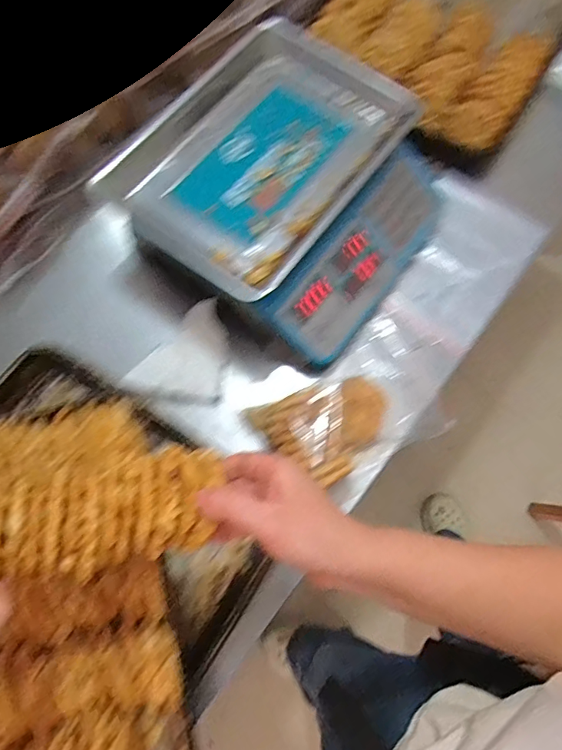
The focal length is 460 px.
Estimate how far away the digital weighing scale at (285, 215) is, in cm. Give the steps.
Edge pixels: (181, 95), (408, 269)
Actual span ≈ 39.7 cm
Span in pixels = √((408 - 181)² + (269 - 95)²) = 286 px
Distance = focal length × actual span / span in pixels = 460 × 39.7 / 286 = 63.9 cm
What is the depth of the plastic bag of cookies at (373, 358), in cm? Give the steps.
Edge pixels: (247, 411), (422, 321)
Actual span ≈ 24.7 cm
Span in pixels = √((422 - 247)² + (411 - 321)²) = 197 px
Distance = focal length × actual span / span in pixels = 460 × 24.7 / 197 = 57.7 cm
